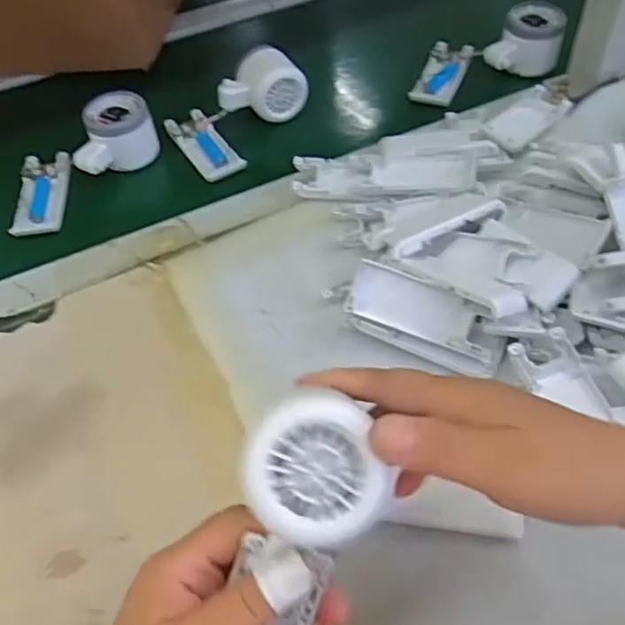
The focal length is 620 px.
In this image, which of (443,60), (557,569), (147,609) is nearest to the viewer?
(147,609)

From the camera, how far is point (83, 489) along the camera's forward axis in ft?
1.29

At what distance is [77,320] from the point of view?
0.48m

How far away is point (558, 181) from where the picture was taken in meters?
0.51

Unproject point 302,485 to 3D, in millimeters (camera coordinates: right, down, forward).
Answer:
(-4, 66, 235)

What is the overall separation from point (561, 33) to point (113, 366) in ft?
1.78

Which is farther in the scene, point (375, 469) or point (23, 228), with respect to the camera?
point (23, 228)

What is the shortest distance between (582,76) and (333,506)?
554mm

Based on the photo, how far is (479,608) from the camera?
34.6 centimetres

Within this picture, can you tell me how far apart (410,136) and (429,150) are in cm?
3.3

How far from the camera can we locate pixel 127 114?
57.7 centimetres

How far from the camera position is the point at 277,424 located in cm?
23.7

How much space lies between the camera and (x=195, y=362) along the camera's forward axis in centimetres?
45.0

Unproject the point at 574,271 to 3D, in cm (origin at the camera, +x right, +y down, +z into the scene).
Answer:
(18.4, -2.9, 43.3)

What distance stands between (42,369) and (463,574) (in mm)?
323

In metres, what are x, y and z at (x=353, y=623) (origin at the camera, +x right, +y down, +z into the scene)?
(0.022, 0.168, 0.333)

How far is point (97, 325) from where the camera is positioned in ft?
1.56

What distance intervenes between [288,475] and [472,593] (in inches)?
7.10

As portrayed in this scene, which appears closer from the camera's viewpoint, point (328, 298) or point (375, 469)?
point (375, 469)

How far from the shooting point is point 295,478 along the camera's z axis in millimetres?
235

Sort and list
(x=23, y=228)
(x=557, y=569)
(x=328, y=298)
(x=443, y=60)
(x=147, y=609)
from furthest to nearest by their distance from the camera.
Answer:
1. (x=443, y=60)
2. (x=23, y=228)
3. (x=328, y=298)
4. (x=557, y=569)
5. (x=147, y=609)

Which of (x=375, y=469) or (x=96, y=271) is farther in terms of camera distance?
(x=96, y=271)

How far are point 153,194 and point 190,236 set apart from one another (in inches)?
4.71
